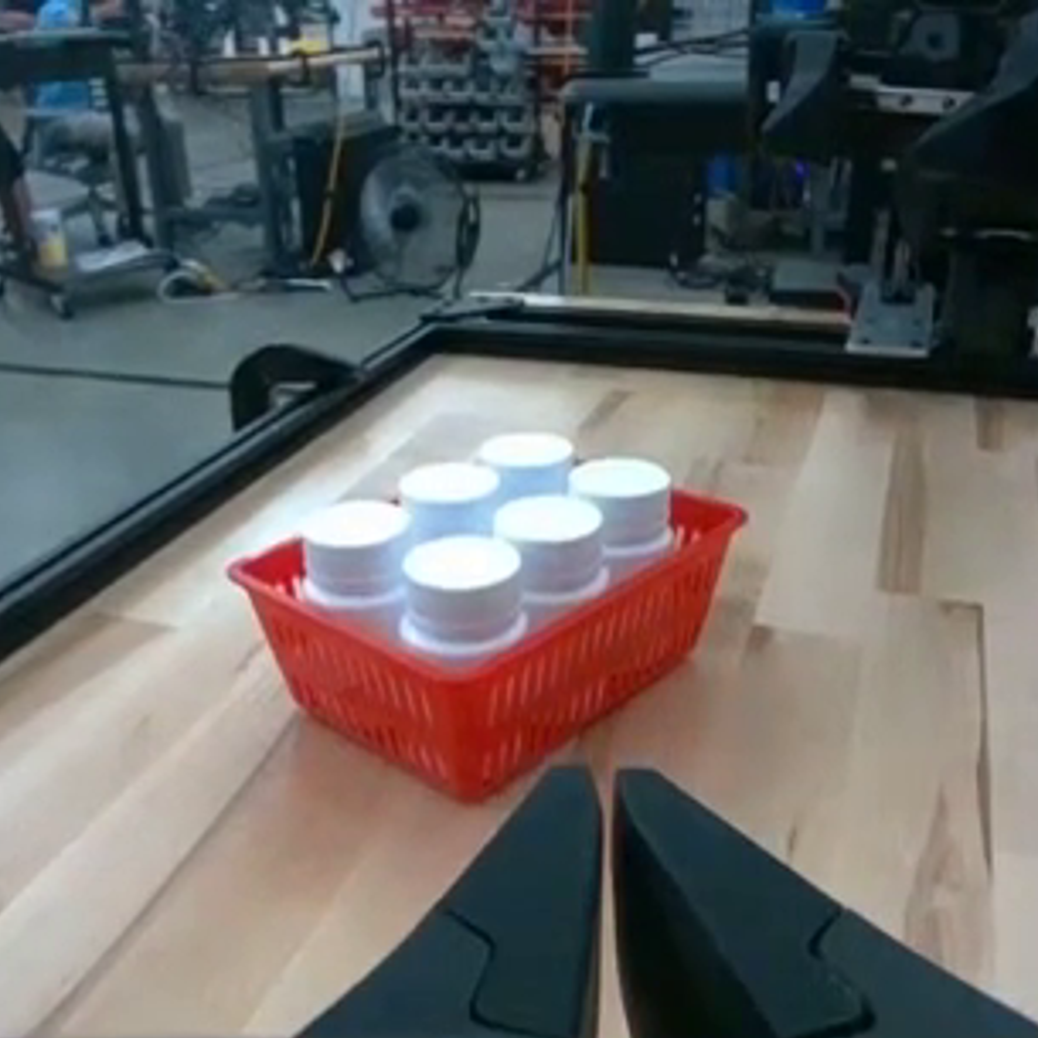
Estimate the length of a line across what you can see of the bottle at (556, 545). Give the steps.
True size ~ 3.7 cm
Opposite edges: (539, 499), (578, 604)
Apparent size = sqrt((578 - 539)**2 + (604 - 499)**2) = 112 px
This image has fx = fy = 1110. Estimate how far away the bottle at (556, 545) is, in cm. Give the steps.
Depth = focal length * true size / apparent size = 1110 * 3.7 / 112 = 36.7 cm
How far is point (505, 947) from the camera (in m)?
0.069
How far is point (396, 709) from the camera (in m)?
0.339
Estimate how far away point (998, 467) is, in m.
0.558
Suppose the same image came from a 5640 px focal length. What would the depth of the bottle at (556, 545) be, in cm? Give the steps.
Depth = focal length * true size / apparent size = 5640 * 3.7 / 112 = 186.3 cm
